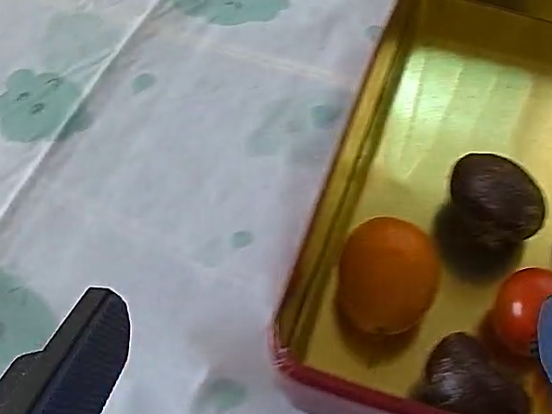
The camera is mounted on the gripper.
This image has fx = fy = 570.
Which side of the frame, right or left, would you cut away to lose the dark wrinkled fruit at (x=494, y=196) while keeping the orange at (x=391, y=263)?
right
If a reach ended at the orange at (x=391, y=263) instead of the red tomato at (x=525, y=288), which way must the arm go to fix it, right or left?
right
